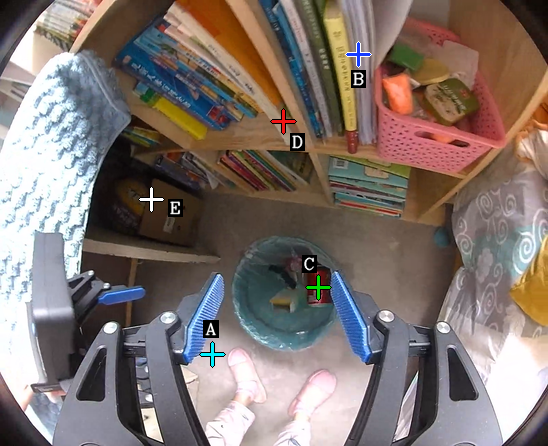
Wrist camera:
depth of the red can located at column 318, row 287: 49 cm
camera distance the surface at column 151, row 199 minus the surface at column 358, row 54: 48 cm
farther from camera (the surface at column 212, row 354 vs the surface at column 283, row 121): the surface at column 212, row 354
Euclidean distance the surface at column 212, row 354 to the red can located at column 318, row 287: 58 cm
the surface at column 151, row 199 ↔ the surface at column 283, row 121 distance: 57 cm
